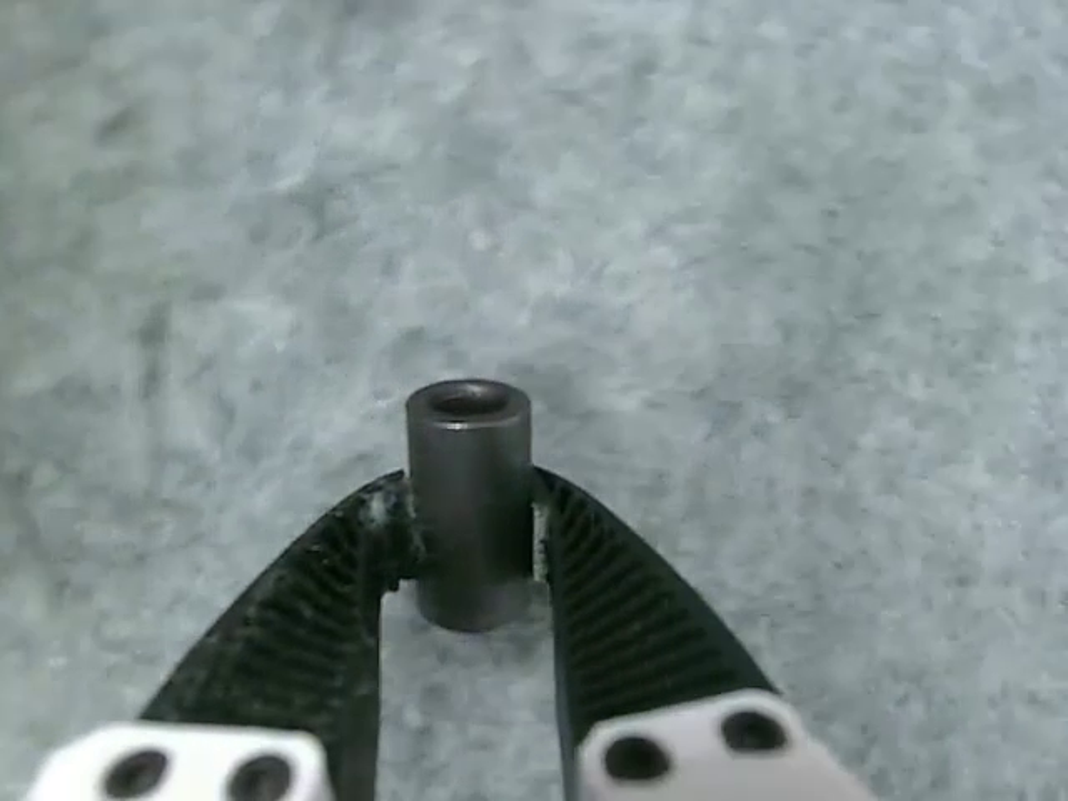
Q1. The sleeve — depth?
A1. 10.9 cm.

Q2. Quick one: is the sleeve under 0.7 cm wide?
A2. Nope.

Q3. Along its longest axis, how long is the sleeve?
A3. 3.9 cm.

